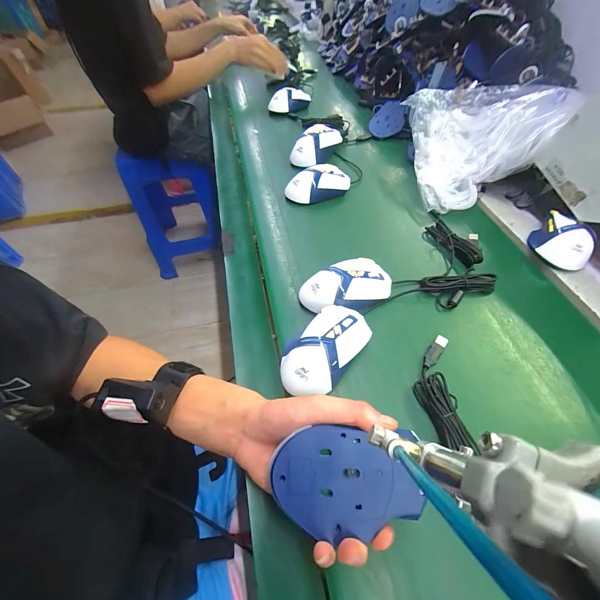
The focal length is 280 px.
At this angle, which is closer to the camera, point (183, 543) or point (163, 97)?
point (183, 543)

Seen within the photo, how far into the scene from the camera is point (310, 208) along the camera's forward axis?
1.727 ft

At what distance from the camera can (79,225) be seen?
6.121 feet

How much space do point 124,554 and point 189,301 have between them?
1.163 metres

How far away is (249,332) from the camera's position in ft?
1.159

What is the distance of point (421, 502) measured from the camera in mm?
198

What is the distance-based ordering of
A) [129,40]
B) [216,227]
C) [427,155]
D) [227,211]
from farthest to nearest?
[216,227], [129,40], [427,155], [227,211]

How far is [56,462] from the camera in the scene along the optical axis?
0.775ft

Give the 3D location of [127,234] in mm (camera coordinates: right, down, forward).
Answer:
(-1036, -392, 1682)

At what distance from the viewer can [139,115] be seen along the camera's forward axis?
0.938 m

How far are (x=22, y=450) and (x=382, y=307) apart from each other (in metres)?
0.381

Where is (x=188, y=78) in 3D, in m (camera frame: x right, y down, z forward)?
(-0.360, -0.718, 0.909)

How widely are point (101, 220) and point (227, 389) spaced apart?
209.1 cm

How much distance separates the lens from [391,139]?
690 millimetres

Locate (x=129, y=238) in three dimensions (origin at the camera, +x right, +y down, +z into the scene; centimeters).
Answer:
(-100.6, -36.2, 166.0)

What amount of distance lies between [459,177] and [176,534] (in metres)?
0.708

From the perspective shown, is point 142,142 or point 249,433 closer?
point 249,433

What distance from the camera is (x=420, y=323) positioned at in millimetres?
378

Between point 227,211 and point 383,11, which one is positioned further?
point 383,11

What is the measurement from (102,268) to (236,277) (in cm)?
158.3

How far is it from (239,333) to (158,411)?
0.456 feet

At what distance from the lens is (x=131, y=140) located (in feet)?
3.304

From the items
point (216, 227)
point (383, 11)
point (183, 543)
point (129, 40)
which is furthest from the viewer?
point (216, 227)
